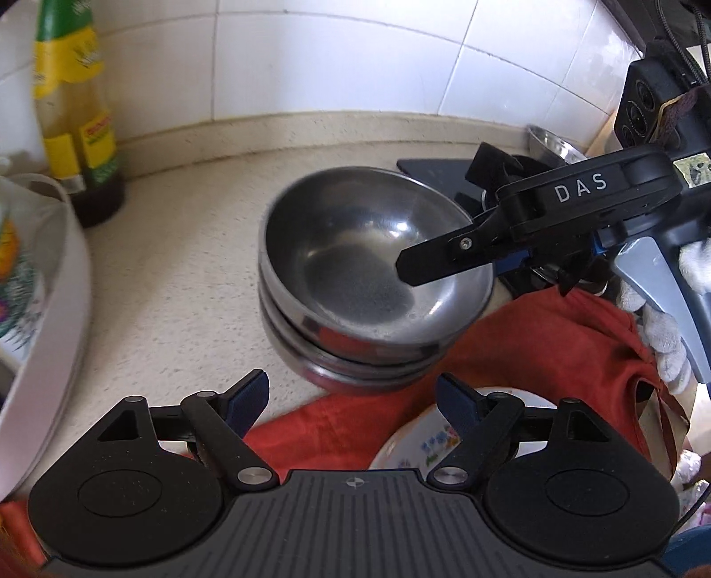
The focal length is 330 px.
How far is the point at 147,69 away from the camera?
0.215 meters

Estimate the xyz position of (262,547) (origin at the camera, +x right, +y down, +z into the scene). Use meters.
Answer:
(-0.015, 0.039, 0.040)

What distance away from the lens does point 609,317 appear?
0.264 meters

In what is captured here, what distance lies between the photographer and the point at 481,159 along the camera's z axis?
0.347 meters

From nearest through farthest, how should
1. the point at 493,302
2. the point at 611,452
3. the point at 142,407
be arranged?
the point at 611,452
the point at 142,407
the point at 493,302

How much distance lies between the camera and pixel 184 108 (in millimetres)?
272

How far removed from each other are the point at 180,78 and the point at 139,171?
0.110m

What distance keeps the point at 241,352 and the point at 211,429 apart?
132 millimetres

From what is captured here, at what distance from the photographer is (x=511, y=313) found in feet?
0.873

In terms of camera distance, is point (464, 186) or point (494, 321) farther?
point (464, 186)

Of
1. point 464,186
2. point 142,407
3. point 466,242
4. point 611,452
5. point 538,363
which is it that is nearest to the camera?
point 611,452

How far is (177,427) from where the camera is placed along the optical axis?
0.084m

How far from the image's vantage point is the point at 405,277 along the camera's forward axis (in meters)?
0.159

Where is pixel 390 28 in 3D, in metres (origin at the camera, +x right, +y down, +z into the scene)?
(0.043, -0.325, 0.299)

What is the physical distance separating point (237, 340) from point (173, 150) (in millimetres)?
234

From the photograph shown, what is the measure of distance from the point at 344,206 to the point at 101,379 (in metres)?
0.192

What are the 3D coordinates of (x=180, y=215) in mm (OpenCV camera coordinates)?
(-159, -76, 267)

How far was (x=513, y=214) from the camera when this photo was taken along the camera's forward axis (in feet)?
0.335

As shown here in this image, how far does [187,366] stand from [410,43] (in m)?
0.431

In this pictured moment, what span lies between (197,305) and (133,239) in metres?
0.100

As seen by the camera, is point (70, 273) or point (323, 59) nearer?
point (70, 273)

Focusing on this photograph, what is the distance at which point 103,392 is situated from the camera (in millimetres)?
161

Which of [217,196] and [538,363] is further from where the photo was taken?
[217,196]
